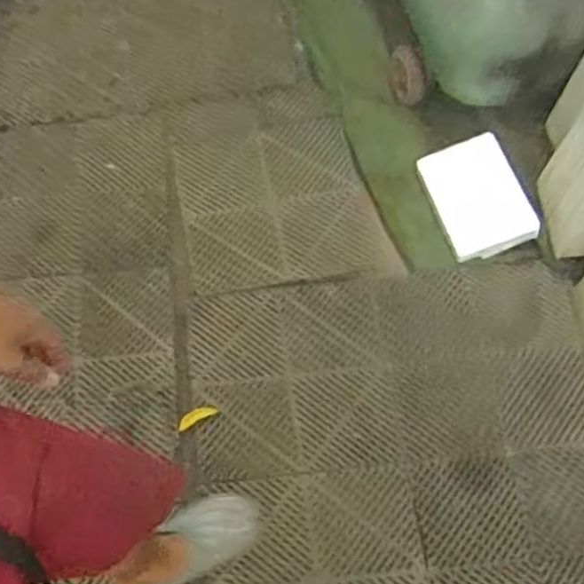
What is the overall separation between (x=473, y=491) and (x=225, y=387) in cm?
51.7

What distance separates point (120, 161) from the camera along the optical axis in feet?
5.48

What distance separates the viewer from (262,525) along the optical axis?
131.1 centimetres

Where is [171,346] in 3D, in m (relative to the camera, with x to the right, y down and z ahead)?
(-0.252, 0.114, 1.463)

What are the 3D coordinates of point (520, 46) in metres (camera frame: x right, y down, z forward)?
(0.436, -0.468, 1.435)

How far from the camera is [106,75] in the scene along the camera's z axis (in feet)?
5.84

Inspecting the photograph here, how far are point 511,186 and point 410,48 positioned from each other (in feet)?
1.38

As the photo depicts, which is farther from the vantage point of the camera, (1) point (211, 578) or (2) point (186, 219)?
(2) point (186, 219)

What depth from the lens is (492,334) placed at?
149.6 centimetres

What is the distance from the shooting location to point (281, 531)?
4.309 ft

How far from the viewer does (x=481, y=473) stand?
136.2 centimetres

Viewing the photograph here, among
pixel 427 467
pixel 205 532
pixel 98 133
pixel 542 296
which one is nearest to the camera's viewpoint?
pixel 205 532

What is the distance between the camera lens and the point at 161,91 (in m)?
1.77

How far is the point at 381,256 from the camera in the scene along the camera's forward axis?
61.90 inches

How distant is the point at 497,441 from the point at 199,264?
2.341 feet

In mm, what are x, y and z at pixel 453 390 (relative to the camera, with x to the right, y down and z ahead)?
(323, 199, 1441)

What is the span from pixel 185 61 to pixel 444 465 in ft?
3.81

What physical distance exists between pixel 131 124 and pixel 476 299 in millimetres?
901

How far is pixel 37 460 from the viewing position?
0.65 m

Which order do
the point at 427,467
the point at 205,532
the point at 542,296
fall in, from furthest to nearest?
the point at 542,296 > the point at 427,467 > the point at 205,532

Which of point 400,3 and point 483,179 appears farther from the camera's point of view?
point 400,3

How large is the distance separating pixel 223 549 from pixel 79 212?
2.748ft

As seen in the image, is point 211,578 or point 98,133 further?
point 98,133
